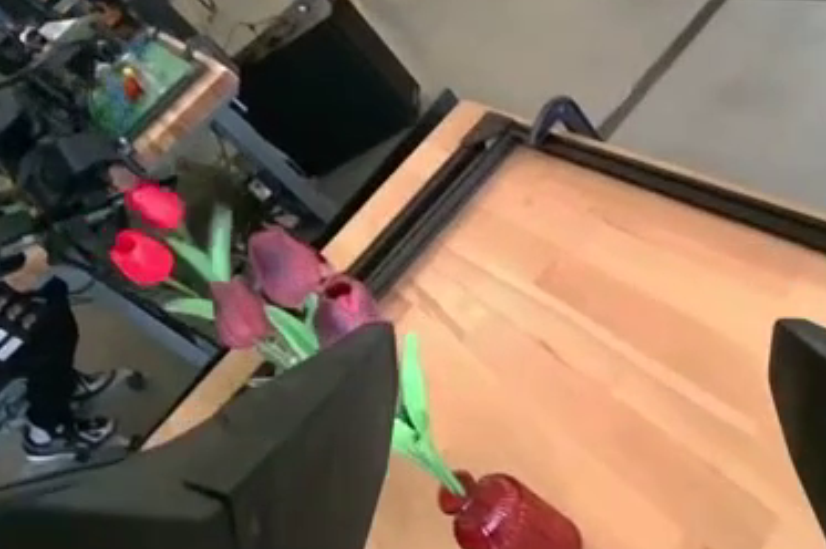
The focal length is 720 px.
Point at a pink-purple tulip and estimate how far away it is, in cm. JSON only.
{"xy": [288, 268], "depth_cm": 38.7}
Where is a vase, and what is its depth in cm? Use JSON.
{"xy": [517, 534], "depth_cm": 48.0}
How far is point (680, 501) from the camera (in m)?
0.516
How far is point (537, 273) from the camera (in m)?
0.753
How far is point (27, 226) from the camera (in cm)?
61.6
